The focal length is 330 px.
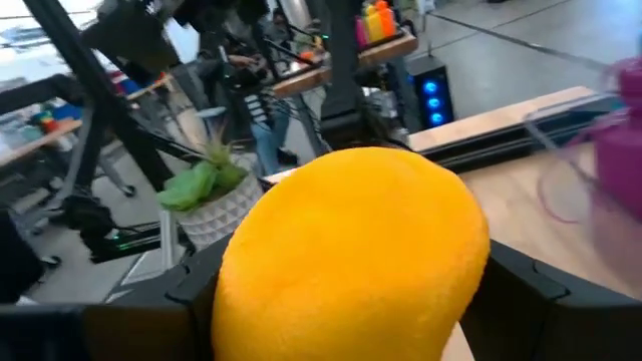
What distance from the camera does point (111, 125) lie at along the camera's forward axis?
535 millimetres

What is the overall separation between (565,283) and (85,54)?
2.053 ft

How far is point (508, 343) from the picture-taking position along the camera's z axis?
0.071 m

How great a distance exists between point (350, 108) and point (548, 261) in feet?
1.023

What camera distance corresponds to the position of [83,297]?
2.315 metres

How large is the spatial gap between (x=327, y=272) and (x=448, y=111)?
7.854 feet

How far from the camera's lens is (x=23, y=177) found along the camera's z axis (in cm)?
327.0

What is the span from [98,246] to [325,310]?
81.4 centimetres

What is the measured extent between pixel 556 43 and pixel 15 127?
5231mm

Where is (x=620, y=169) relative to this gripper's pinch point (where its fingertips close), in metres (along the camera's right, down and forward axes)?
(0.219, -0.024, 0.137)

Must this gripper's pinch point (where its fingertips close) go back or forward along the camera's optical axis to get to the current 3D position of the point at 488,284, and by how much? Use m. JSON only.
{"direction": "back", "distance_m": 0.033}

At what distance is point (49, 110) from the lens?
11.543 feet

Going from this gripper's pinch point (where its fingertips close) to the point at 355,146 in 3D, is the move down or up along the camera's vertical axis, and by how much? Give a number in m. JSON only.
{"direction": "up", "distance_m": 0.067}

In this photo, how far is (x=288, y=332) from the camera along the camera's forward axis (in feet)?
0.182

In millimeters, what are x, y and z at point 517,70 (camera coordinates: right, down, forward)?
(1681, -911, 2751)

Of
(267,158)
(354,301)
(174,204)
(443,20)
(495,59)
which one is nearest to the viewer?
(354,301)

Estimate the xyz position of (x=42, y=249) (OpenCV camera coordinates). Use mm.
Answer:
(-3003, 776, 3502)

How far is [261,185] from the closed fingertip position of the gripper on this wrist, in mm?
419

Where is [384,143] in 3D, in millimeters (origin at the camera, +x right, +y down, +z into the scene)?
(105, -55, 525)

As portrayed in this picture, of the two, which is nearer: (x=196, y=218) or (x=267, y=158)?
(x=196, y=218)

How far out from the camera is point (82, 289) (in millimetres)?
2424

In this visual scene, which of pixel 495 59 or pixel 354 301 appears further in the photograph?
pixel 495 59

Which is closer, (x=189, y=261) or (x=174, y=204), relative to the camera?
(x=189, y=261)

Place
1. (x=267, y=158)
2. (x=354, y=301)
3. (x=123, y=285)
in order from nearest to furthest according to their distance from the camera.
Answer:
(x=354, y=301) < (x=267, y=158) < (x=123, y=285)

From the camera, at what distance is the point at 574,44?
2.737 meters

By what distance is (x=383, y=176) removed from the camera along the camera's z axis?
0.233 feet

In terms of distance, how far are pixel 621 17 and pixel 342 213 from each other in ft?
13.378
